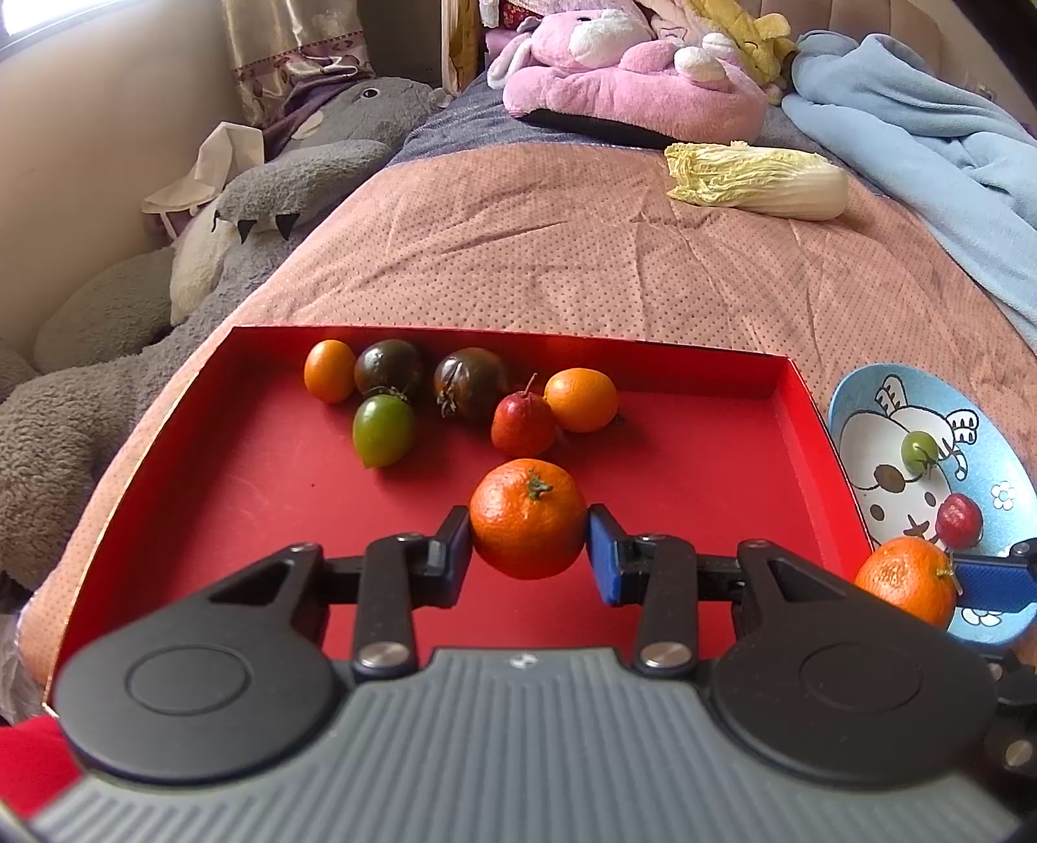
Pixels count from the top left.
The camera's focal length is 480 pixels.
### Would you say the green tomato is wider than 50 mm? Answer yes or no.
No.

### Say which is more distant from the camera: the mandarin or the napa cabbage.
The napa cabbage.

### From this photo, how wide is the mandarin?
~35 mm.

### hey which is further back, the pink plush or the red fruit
The pink plush.

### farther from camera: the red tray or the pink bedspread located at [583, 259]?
The pink bedspread.

